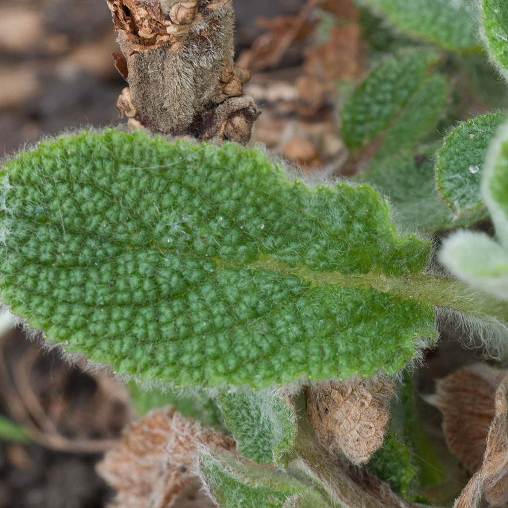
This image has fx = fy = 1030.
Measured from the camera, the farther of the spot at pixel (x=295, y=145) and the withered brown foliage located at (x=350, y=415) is the spot at pixel (x=295, y=145).
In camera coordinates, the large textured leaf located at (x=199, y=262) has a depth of 4.7 inches.
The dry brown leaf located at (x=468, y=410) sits 5.1 inches from the camera.
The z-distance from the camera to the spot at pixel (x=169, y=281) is 4.6 inches.
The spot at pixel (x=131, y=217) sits 4.6 inches from the camera.
